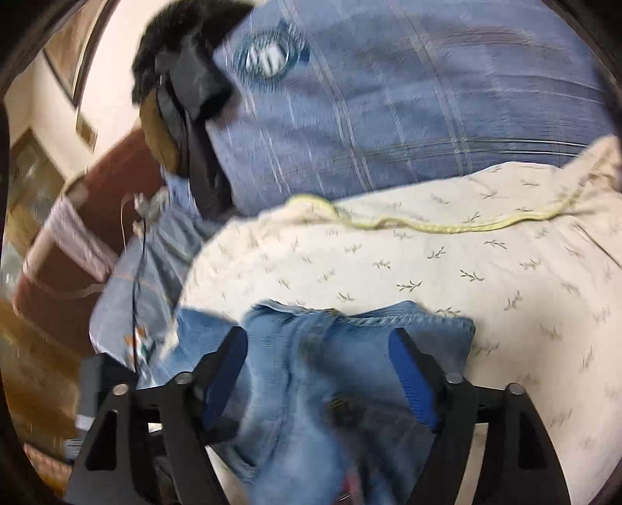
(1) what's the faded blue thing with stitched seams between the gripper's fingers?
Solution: it's a piece of denim clothing.
(2) What's the depth of the spot at pixel <321, 293> in this frame? Reply in plain English.
Solution: From where the picture was taken, the spot at pixel <321, 293> is about 301mm away.
(3) From where this photo was taken, how far away is the sheet at <428, 264>? Reply in plain English.
Solution: Along the camera's viewing axis, the sheet at <428, 264> is 247mm out.
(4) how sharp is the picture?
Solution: a bit soft and hazy
(5) Where along the depth axis is the blue plaid pillow at <408, 97>, counting from the camera? Reply in plain English.
Solution: The range from the camera to the blue plaid pillow at <408, 97> is 241mm.
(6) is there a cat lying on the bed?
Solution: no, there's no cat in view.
